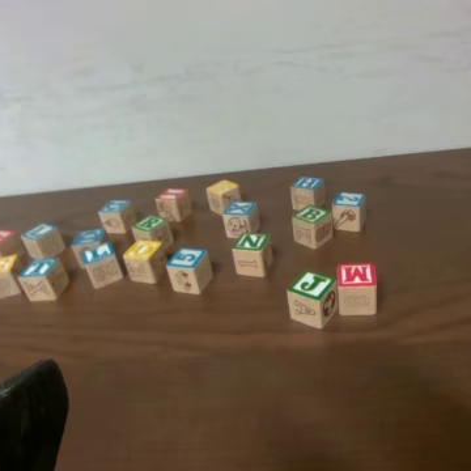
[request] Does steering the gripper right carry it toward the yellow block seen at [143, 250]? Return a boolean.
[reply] false
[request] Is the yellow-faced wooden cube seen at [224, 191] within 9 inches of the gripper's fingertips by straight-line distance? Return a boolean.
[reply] false
